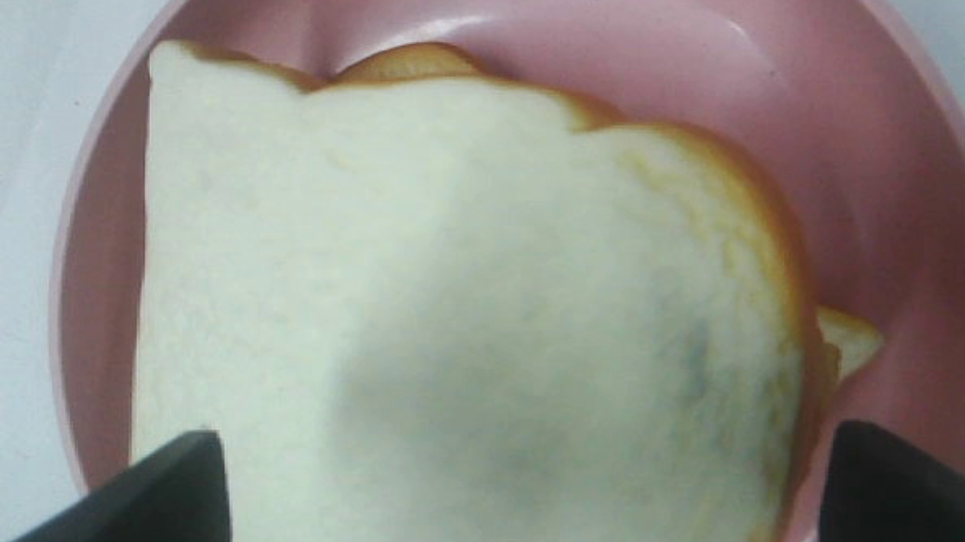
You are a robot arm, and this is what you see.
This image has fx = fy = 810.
How big is the sideways gap from the hand to the pink plate near (724, 23), and which way (centimetres)? 4.6 right
Quick check: fingertips to the pink plate near (724, 23), along the approach axis, how far (centimetres)? 8.2
Is moving up or moving down in the wrist cam view what aims the gripper at the pink plate near (724, 23)? up
